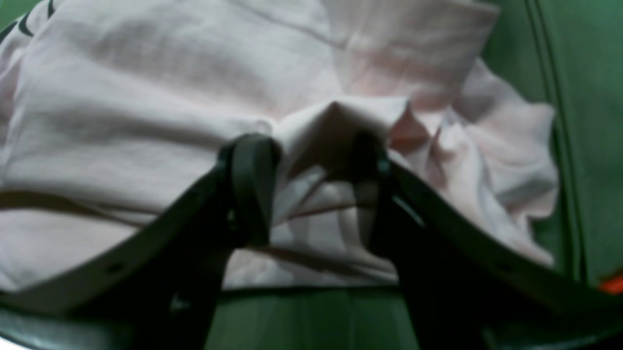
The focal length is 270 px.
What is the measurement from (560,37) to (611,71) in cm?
2.5

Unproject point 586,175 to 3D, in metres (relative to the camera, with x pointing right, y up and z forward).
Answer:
(0.111, 0.000, 0.106)

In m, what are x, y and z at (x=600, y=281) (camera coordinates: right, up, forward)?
(0.109, -0.040, 0.099)

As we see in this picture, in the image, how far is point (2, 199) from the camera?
0.421ft

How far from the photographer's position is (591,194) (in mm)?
105

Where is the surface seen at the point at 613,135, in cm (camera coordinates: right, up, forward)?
(12.5, 1.6, 10.8)

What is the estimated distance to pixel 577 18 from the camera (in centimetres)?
12.0

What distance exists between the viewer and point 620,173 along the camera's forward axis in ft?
0.34

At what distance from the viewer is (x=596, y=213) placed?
0.338 ft

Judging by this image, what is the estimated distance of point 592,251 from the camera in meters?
0.10

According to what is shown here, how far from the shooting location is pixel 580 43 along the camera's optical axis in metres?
0.12

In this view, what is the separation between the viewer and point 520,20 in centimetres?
12.2

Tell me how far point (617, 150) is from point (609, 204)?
0.077 feet

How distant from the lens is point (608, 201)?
0.10 m
